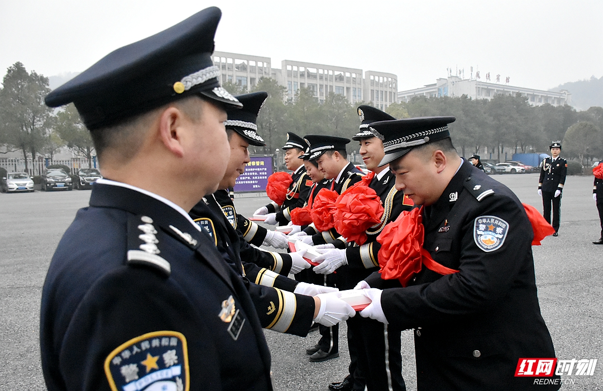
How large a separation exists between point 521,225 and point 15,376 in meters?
4.40

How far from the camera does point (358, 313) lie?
2.44 metres

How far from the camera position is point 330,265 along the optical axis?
3.79 meters

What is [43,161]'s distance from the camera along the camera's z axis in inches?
1667

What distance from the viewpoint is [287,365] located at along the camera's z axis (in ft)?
13.8

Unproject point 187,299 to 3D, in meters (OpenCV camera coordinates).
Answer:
(-0.25, 0.23, 0.95)

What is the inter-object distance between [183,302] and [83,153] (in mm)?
44941

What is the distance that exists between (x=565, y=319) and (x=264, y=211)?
16.5 feet

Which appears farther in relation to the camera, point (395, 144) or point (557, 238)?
point (557, 238)

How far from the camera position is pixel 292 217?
18.5 ft

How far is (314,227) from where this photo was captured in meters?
5.50

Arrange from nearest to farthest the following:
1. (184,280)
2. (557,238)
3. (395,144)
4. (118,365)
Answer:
(118,365) → (184,280) → (395,144) → (557,238)

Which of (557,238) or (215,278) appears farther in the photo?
(557,238)

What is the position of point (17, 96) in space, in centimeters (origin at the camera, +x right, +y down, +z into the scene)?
(-2400, -831, 3597)

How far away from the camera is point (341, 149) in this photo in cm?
533

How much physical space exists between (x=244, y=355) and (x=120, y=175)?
1.88ft

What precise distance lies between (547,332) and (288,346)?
10.0 ft

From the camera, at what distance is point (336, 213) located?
359cm

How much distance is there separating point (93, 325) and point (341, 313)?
1645mm

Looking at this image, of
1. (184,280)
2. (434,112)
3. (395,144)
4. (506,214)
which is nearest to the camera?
(184,280)

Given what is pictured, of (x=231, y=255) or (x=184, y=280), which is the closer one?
(x=184, y=280)

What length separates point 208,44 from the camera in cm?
120

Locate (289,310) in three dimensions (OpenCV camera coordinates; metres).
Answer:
(-0.06, 0.56, 2.08)
